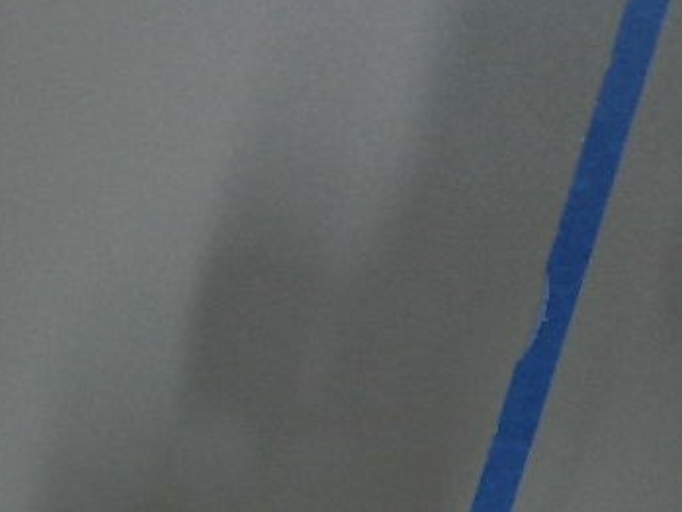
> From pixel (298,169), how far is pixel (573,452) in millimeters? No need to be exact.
103mm
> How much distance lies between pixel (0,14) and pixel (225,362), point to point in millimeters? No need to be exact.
114mm
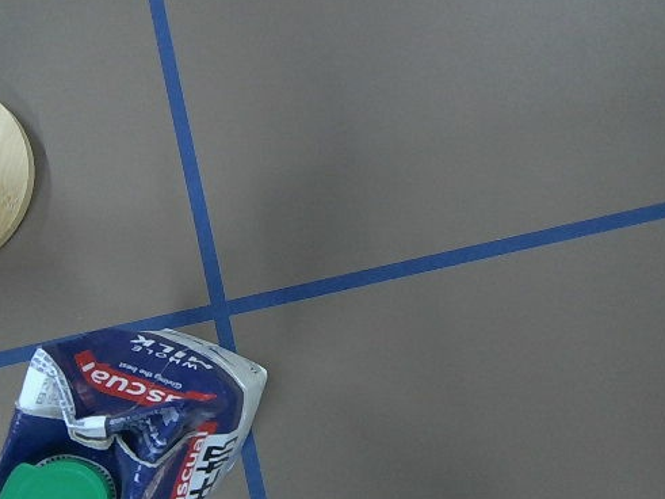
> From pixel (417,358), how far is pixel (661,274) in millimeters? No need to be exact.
166mm
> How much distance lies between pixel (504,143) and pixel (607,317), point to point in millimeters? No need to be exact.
130mm
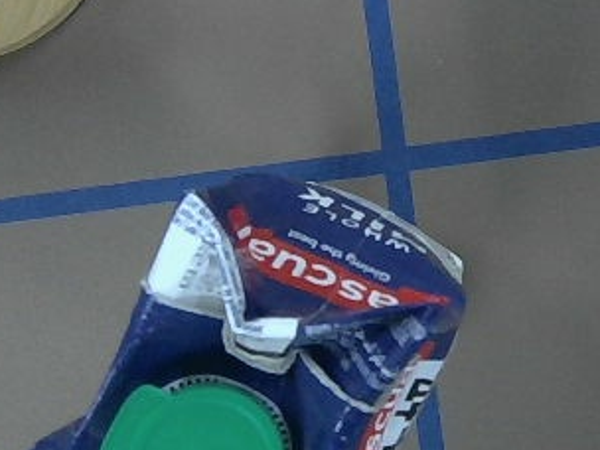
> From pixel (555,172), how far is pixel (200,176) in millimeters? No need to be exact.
144mm
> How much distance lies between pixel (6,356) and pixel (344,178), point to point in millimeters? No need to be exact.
155mm
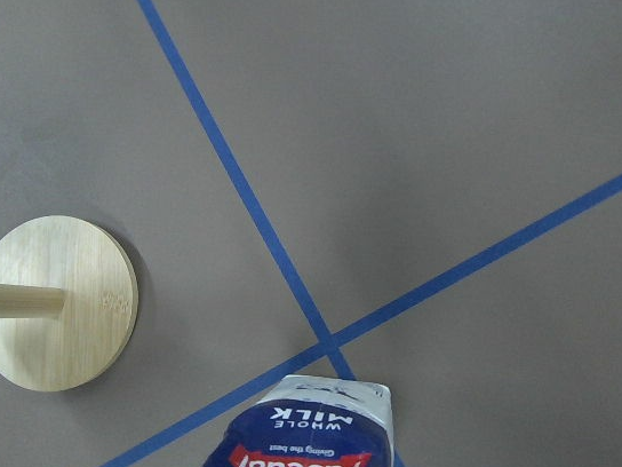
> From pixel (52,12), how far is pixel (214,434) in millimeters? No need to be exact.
357mm
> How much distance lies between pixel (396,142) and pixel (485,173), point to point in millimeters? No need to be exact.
66mm
